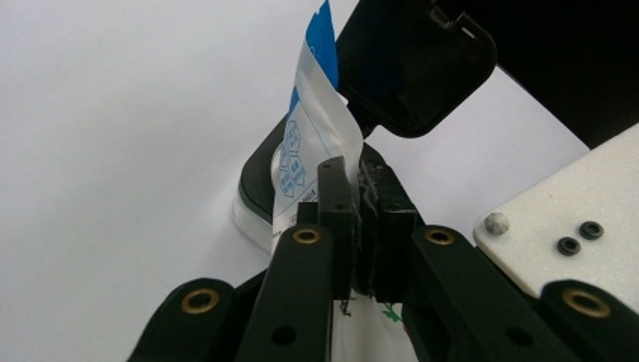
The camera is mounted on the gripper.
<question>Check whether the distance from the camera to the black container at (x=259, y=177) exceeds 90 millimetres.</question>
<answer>yes</answer>
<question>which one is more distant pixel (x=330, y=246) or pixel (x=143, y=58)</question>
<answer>pixel (x=143, y=58)</answer>
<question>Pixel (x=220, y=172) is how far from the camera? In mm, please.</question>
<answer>252</answer>
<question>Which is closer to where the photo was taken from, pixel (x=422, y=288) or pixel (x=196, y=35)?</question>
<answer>pixel (x=422, y=288)</answer>
